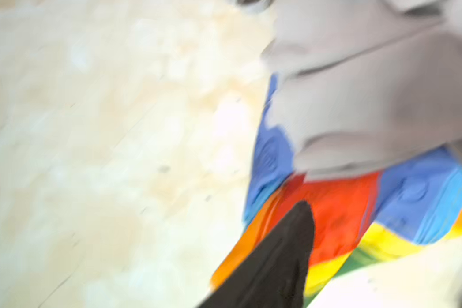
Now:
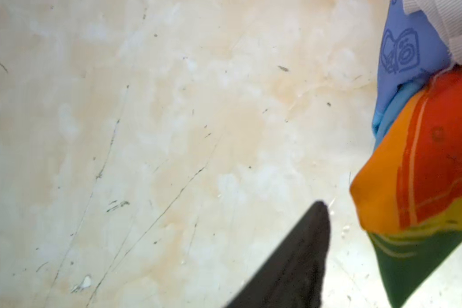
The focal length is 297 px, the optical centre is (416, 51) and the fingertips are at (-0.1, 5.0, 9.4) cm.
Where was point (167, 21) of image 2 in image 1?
[32, 130]
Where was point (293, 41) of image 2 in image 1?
[174, 142]
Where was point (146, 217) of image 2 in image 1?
out of view
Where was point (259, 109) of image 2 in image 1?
[136, 210]
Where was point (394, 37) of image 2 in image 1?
[261, 144]
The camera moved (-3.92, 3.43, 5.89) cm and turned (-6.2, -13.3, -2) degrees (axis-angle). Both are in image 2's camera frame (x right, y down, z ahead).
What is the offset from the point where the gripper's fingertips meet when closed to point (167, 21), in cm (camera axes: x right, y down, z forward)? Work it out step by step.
Same point in image 1: (32, 130)
Lens distortion: small, but non-square pixels can throw off triangulation
Depth by eye ≈ 19.1 cm
Right of the camera ≈ -16.1 cm
Down from the camera ≈ -1.8 cm
Offset = (right, down, depth) - fingertips = (-16.1, -1.8, 19.1) - (-0.1, 5.0, 9.4) = (-16.0, -6.8, 9.7) cm
Is that point where the fingertips would close? no
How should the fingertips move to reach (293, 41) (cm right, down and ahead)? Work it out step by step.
Same point in image 1: (174, 142)
Lens distortion: small, but non-square pixels can throw off triangulation
Depth by eye ≈ 17.5 cm
Right of the camera = (x - centre x) * depth / focal length = (293 - 416) * 17.5 / 297 = -7.2 cm
Down from the camera = (y - centre y) * depth / focal length = (41 - 51) * 17.5 / 297 = -0.6 cm
Offset = (right, down, depth) - fingertips = (-7.2, -0.6, 17.5) - (-0.1, 5.0, 9.4) = (-7.1, -5.6, 8.1) cm
Is that point where the fingertips would close? no
